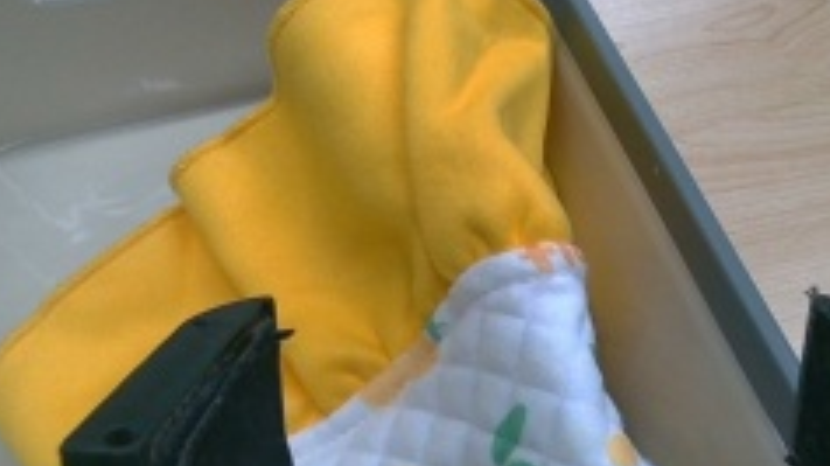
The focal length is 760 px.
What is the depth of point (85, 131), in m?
0.255
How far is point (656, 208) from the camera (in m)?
0.165
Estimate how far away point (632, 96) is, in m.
0.171
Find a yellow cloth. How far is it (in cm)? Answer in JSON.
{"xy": [376, 180], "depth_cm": 16.0}
